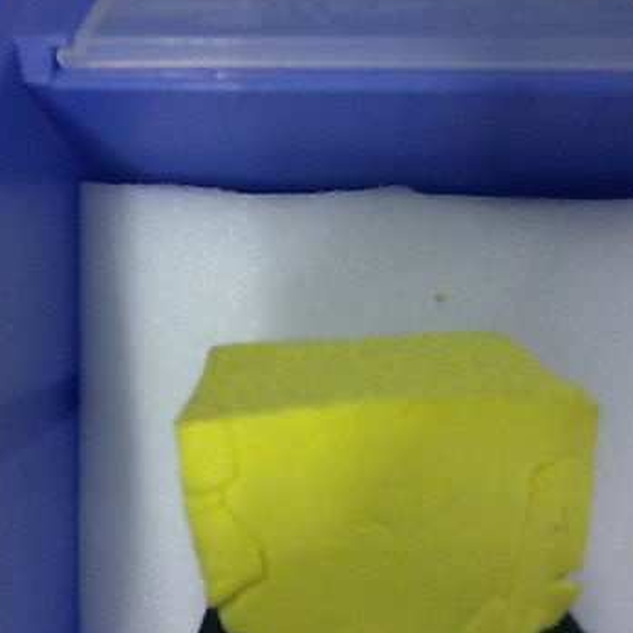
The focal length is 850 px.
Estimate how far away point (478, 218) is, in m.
0.22
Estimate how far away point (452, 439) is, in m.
0.12
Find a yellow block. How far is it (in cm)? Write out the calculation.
Pixel: (388, 489)
Edges: (194, 536), (584, 536)
Size in the image = 584 - 194 = 390 px
Actual size ≈ 5.6 cm
Depth = focal length · actual size / size in the image = 850 · 5.6 / 390 = 12.2 cm
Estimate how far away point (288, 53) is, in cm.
18.6
